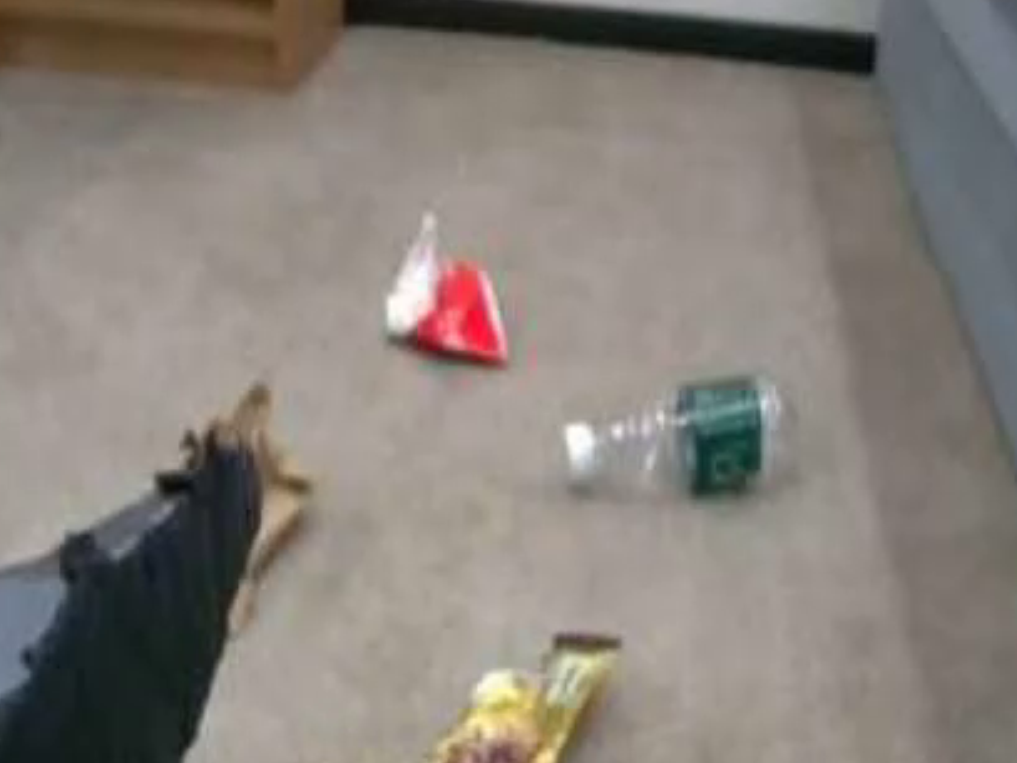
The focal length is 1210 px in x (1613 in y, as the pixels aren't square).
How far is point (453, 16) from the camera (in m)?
1.86
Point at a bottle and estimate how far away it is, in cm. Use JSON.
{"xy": [709, 443], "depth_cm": 90.7}
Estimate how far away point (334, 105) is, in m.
1.56
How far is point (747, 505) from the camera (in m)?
0.93
